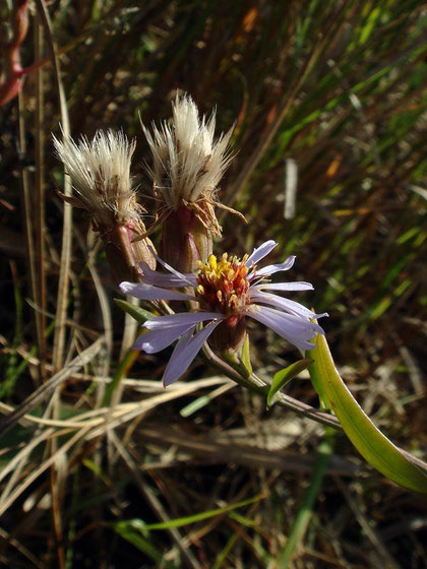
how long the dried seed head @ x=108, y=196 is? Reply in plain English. Probably 0.02 m.
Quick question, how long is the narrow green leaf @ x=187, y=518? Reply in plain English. Roughly 0.03 m at its longest.
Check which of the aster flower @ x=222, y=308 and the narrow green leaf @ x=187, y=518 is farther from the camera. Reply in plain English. The narrow green leaf is further.
